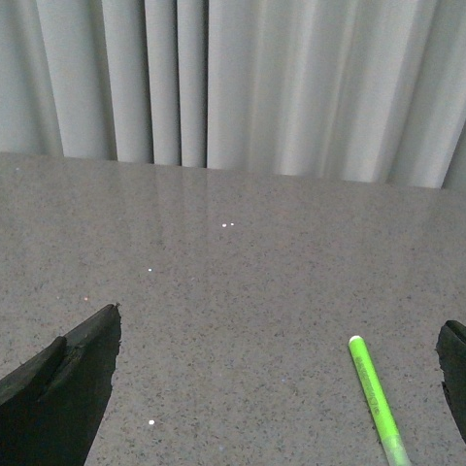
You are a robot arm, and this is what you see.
The Euclidean distance from the gripper fingertips to the green marker is 0.262 m.
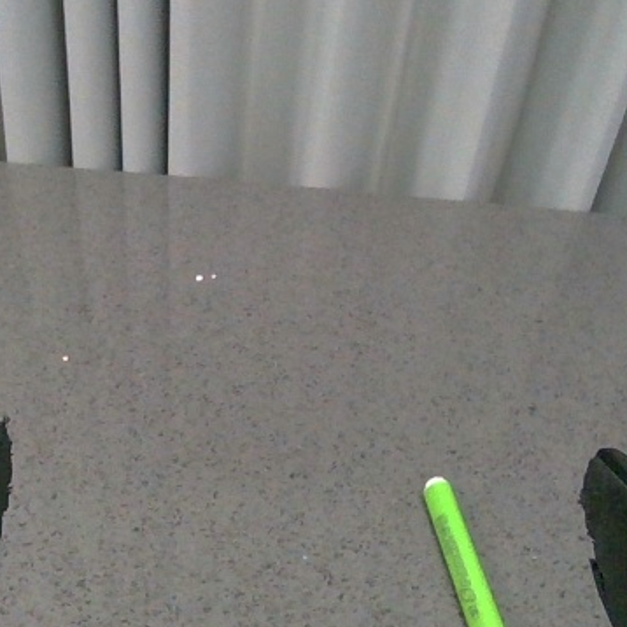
The Euclidean distance from the gripper fingertips to the green marker is 0.262 m.
